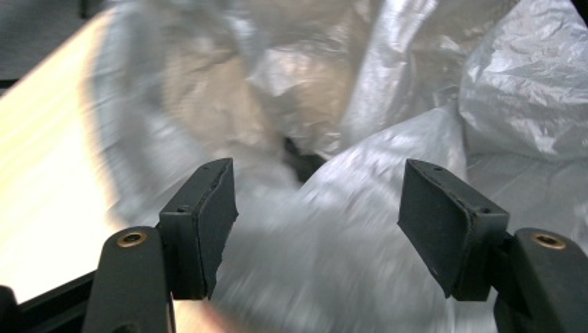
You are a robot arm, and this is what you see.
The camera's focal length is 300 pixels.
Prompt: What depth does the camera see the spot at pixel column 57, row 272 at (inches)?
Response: 13.3 in

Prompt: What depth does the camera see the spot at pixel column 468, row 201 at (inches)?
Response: 3.0 in

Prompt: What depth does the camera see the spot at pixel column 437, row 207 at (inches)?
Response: 3.3 in

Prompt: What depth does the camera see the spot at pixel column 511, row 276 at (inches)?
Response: 2.5 in

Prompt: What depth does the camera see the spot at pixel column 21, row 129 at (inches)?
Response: 15.8 in

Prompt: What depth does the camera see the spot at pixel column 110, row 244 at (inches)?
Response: 2.6 in

